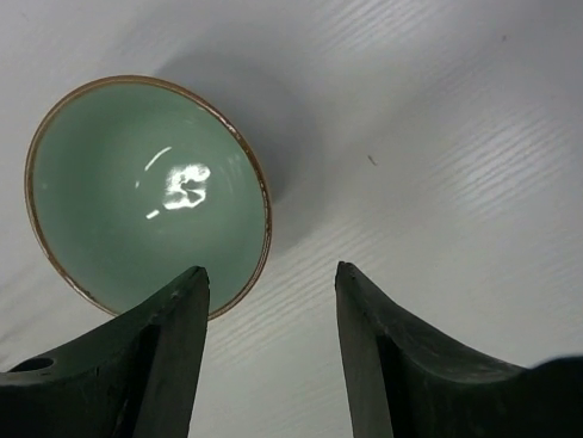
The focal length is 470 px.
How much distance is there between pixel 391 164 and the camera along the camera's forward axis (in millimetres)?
248

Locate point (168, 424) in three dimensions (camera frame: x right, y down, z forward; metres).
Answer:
(-0.026, 0.043, 0.099)

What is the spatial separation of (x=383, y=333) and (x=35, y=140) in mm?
188

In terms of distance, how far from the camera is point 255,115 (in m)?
0.251

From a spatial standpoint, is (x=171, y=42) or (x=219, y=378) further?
(x=219, y=378)

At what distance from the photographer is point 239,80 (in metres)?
0.246

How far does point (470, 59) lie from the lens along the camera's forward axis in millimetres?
226

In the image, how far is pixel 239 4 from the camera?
23.4cm

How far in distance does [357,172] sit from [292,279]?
0.245 ft

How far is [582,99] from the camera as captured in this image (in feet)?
0.737

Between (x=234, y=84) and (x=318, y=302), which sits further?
(x=318, y=302)

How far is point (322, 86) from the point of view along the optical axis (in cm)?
24.1

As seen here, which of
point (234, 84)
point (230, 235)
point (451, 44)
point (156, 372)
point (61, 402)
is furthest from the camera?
point (230, 235)

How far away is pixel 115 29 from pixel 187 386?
0.204 metres

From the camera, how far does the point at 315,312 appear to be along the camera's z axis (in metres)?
0.283

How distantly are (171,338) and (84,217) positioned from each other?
166 millimetres

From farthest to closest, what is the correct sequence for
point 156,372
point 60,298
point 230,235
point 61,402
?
point 60,298 → point 230,235 → point 156,372 → point 61,402

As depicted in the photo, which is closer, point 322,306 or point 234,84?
point 234,84

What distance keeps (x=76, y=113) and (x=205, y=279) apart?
0.399ft

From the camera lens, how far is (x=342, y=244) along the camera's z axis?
267mm

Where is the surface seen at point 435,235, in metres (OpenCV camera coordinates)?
(0.078, 0.009, 0.257)

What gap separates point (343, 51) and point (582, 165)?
13.2cm

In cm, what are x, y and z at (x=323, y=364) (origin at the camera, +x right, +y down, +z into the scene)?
(2.0, 9.1, 29.5)
